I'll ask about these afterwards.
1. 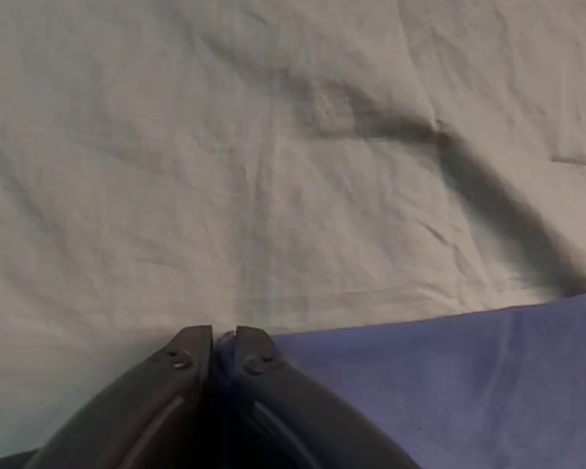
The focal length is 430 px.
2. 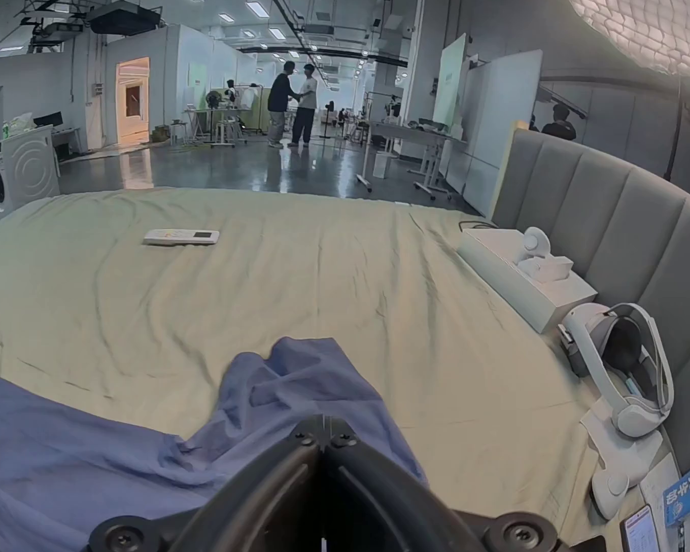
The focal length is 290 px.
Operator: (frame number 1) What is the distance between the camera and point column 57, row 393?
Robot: It's roughly 10.7 cm from the lens.
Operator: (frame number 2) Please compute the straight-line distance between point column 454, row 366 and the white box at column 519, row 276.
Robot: About 25.6 cm, straight-line.
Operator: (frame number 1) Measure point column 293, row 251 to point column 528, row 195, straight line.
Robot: About 7.4 cm.
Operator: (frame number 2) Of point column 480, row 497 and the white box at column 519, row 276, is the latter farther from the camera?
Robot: Yes
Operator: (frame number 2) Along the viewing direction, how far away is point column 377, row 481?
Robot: It's 6.1 cm away.
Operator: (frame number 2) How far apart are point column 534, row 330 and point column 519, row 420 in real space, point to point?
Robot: The distance is about 21.5 cm.
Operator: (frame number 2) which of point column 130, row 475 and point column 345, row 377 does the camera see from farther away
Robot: Looks like point column 345, row 377.
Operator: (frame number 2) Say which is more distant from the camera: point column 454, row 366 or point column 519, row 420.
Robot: Farther: point column 454, row 366
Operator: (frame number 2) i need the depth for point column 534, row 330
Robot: It's roughly 43.9 cm from the lens.
